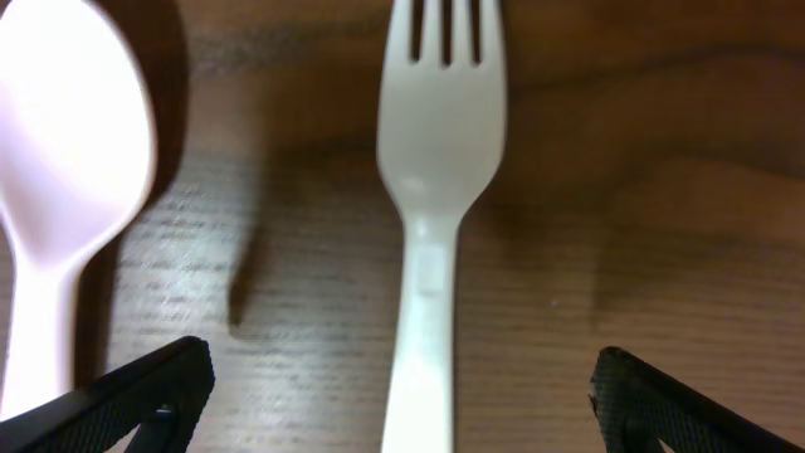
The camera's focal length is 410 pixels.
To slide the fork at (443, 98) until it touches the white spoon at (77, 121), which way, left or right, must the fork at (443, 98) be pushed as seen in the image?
left
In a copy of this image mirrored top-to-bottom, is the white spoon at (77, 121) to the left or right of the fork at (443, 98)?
left
